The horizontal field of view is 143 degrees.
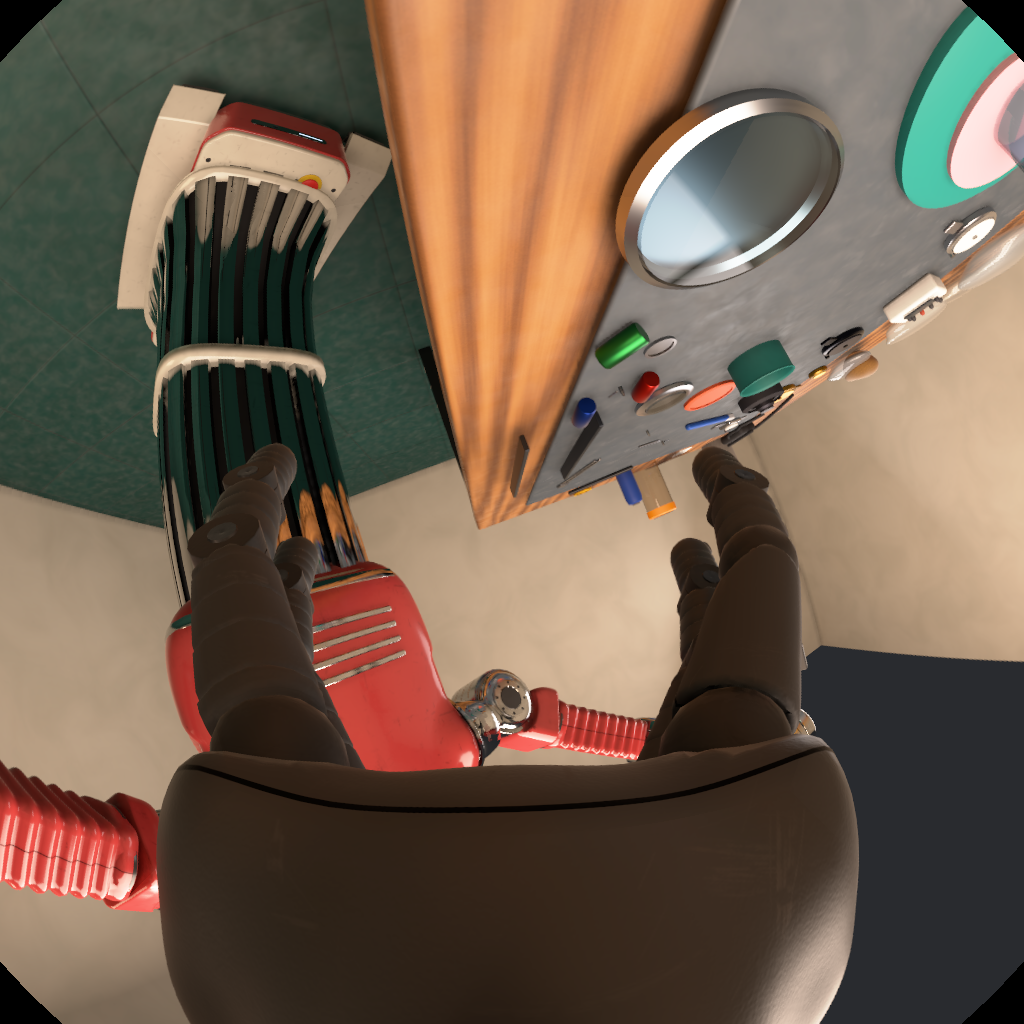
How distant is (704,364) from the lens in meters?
0.551

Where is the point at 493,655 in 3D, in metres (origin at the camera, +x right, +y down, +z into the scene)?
(-0.127, 0.985, 2.701)

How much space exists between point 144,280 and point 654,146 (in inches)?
38.64

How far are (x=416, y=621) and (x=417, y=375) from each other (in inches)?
56.18

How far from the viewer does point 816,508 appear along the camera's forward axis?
2561 mm

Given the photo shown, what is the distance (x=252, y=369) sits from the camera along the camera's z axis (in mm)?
432

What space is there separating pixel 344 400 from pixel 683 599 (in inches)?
69.51

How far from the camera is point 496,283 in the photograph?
0.894 feet

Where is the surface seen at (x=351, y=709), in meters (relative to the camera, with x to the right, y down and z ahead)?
(-0.163, 0.201, 0.363)

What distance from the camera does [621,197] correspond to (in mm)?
196

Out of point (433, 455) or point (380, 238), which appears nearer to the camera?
point (380, 238)

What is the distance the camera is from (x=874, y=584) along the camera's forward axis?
6.895 ft

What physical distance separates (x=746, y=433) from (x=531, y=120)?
144.6 cm

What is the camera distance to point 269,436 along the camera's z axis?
1.398ft

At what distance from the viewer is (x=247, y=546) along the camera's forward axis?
0.069 metres

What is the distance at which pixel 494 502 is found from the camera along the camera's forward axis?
42.86 inches

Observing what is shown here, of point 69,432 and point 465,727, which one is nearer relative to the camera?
point 465,727

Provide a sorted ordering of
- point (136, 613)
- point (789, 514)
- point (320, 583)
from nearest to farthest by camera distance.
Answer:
point (320, 583) < point (136, 613) < point (789, 514)

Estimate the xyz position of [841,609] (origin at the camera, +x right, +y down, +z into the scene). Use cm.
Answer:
(264.8, 78.4, 249.3)

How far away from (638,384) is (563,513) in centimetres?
239.4

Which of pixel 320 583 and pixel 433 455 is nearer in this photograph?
pixel 320 583

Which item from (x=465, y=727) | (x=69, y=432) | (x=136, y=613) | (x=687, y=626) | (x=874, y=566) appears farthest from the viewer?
(x=874, y=566)

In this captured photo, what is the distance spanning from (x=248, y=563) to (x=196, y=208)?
699 millimetres
